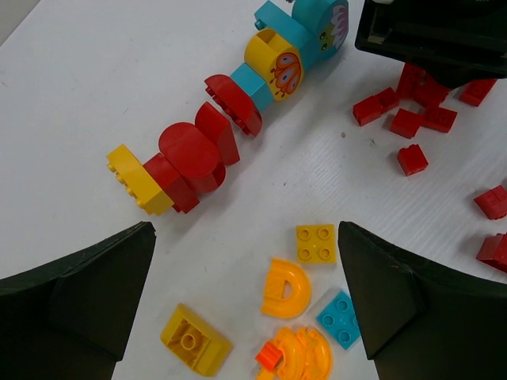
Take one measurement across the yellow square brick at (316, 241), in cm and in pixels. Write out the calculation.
Actual size: about 3.1 cm
Endpoints: (316, 225), (316, 263)
Size in pixels = 263 - 225 = 38 px
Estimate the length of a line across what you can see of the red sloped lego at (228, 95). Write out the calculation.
Actual size: about 6.5 cm
Endpoints: (211, 77), (260, 129)
Size in pixels = sqrt((260 - 211)^2 + (129 - 77)^2) = 71 px
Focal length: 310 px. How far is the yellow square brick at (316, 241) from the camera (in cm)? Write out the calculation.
Distance = focal length * actual size / size in pixels = 310 * 3.1 / 38 = 25.3 cm
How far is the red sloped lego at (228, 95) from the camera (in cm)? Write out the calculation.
Distance = focal length * actual size / size in pixels = 310 * 6.5 / 71 = 28.4 cm
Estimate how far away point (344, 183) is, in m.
0.276
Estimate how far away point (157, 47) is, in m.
0.374
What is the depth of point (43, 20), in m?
0.446
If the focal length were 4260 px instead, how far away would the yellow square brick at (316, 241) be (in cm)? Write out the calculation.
Distance = focal length * actual size / size in pixels = 4260 * 3.1 / 38 = 347.5 cm
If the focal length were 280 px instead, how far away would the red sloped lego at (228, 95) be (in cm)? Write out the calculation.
Distance = focal length * actual size / size in pixels = 280 * 6.5 / 71 = 25.6 cm
